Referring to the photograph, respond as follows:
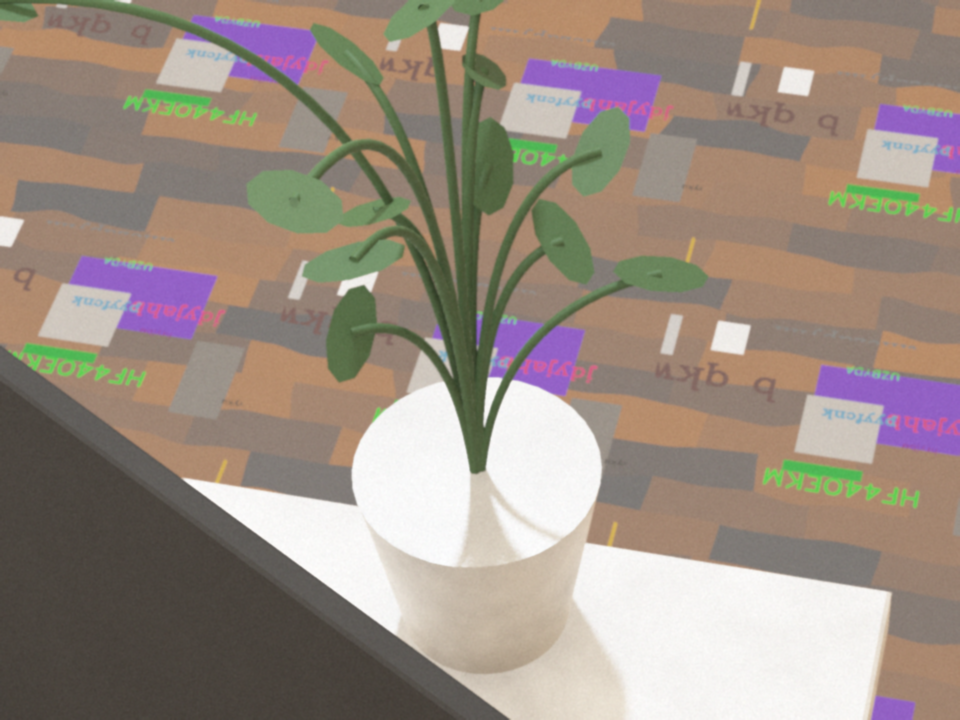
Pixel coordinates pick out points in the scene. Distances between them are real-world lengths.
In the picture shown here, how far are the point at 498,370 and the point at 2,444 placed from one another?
1.812 meters

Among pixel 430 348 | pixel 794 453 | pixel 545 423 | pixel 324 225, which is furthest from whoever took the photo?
pixel 794 453

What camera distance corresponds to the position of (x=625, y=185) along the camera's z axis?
8.929 feet

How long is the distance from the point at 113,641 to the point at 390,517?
42.4cm

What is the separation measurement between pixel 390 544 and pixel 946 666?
3.984 feet

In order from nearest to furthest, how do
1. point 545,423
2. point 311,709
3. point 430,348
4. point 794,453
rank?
1. point 311,709
2. point 430,348
3. point 545,423
4. point 794,453

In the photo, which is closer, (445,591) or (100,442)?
(100,442)

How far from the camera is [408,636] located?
1288 mm

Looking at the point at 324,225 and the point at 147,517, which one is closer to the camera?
the point at 147,517

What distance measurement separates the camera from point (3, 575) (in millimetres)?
825

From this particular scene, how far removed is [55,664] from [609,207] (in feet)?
6.214

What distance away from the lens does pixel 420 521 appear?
121.1 cm

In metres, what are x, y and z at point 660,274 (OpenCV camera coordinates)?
(0.071, -0.034, 1.166)

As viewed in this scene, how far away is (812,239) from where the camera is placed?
266.4cm

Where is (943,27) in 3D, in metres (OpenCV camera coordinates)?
(0.447, -0.320, 2.849)

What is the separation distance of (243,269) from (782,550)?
1.886ft

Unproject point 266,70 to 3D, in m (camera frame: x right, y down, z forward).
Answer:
(-0.076, -0.104, 1.057)

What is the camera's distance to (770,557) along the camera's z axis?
241.9cm

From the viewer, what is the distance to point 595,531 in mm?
2446

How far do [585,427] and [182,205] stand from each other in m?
1.533

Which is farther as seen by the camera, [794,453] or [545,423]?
[794,453]

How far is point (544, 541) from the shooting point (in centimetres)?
120.0

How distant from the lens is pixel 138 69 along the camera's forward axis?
2861 mm
